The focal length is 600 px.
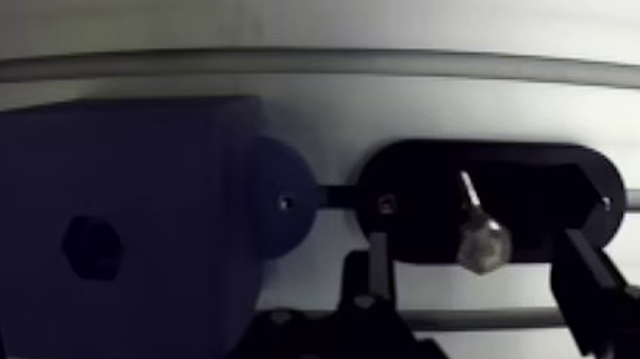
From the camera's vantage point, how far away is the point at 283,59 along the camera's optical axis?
21.9 cm

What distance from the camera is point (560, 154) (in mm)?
207

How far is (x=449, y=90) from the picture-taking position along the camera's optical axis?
213 millimetres

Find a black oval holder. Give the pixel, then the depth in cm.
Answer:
[539,185], 20.6 cm

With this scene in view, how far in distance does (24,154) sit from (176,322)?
63 mm

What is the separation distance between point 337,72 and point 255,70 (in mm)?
31

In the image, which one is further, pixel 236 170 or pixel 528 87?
pixel 528 87

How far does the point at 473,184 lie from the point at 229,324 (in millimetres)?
98

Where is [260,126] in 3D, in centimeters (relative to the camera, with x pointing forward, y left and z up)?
(21.1, 2.1, 1.9)

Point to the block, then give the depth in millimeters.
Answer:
(166, 193), 152 millimeters

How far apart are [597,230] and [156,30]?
18.2cm

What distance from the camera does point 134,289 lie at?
0.157 metres

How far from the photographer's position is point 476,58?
0.710ft

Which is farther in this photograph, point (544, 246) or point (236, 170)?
point (544, 246)

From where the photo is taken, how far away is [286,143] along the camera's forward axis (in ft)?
0.714

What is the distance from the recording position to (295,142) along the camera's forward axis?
0.220 metres

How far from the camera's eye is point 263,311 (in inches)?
9.12

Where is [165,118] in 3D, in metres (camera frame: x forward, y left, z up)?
(0.150, 0.040, 0.016)
